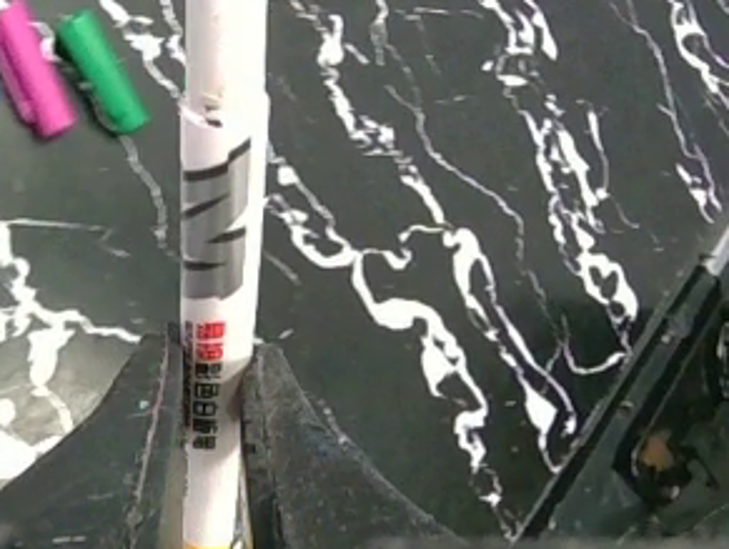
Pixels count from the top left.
- the white-barrelled pen at 219,136 depth (from camera): 0.11 metres
- straight-line distance pixel 562,329 to the white-barrelled pen at 219,136: 0.35 metres
- pixel 697,249 → pixel 517,78 length: 0.14 metres
- more remote of pixel 517,78 and pixel 697,249: pixel 697,249
